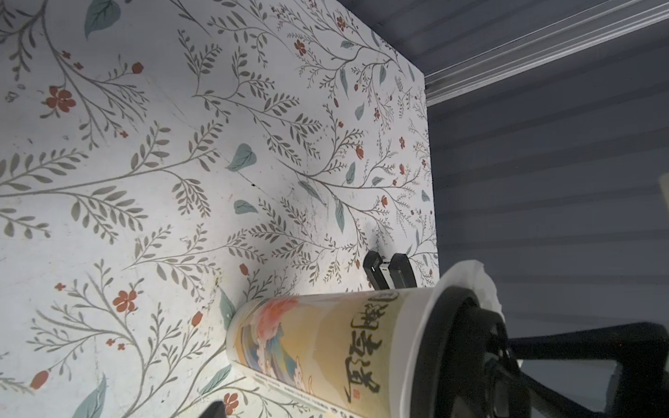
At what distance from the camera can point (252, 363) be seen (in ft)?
0.688

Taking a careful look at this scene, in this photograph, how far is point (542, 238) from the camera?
0.497 metres

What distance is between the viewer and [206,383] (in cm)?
22.0

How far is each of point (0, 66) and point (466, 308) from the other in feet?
0.828

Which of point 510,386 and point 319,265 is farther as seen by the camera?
point 319,265

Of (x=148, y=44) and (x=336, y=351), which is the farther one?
(x=148, y=44)

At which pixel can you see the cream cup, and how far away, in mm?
(315,359), 166 mm

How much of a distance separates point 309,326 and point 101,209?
5.51 inches

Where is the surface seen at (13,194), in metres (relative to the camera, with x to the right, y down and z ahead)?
(-0.163, -0.006, 0.163)

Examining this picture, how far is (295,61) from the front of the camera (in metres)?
0.333

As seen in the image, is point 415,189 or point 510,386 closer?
point 510,386

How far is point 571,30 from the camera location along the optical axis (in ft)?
1.558

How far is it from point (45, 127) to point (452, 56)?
0.545 meters

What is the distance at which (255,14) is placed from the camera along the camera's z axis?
0.302m

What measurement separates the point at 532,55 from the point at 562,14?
57 millimetres

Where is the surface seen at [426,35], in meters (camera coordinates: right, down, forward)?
(0.137, -0.238, 0.491)

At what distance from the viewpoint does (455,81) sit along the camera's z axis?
58.1cm

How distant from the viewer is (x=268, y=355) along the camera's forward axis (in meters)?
0.197
